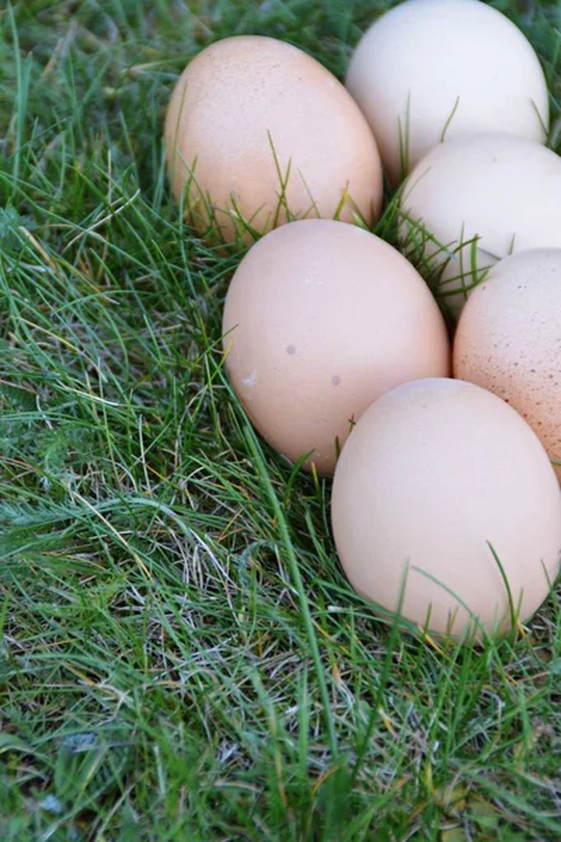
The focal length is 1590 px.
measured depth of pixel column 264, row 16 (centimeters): 40.1
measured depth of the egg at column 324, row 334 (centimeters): 30.1
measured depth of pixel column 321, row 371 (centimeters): 30.3
